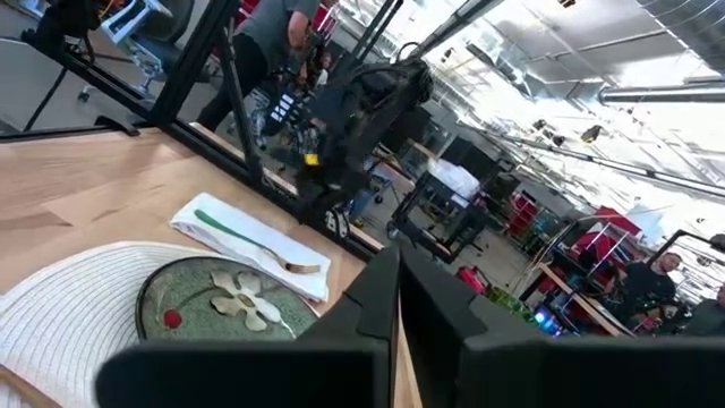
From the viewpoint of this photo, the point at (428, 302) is 3 inches away.
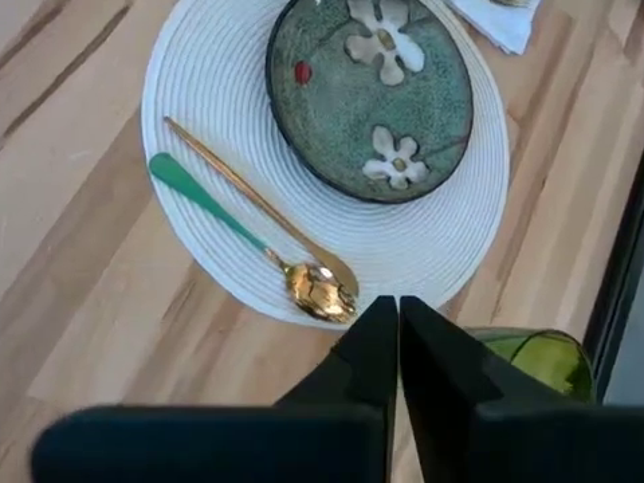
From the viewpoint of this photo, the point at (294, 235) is 15 inches away.
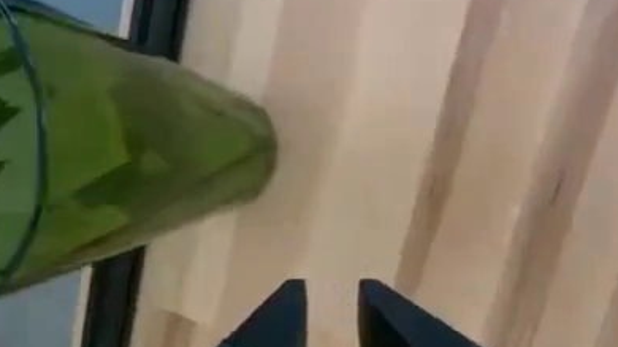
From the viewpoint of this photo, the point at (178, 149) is 7 inches away.
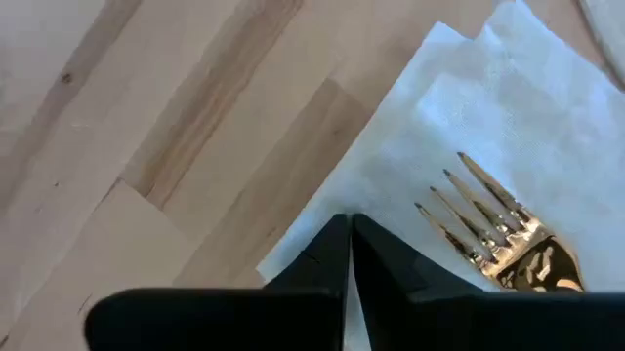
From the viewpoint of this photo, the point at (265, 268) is 5 inches away.
